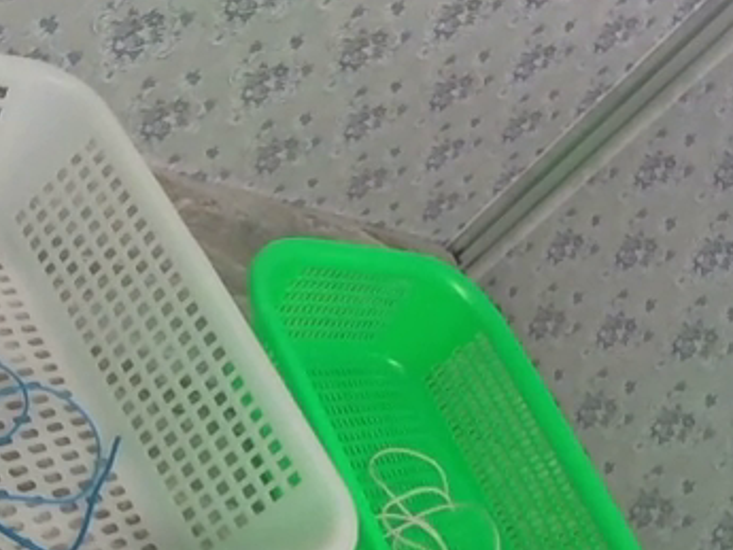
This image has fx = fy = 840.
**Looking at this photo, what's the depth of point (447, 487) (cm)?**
66.0 cm

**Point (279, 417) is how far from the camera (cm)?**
45.4 cm

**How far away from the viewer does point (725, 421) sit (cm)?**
76.7 cm

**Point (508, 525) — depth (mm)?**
659 mm

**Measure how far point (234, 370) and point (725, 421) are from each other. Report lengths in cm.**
51.8 cm

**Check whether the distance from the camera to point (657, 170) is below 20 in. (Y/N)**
N

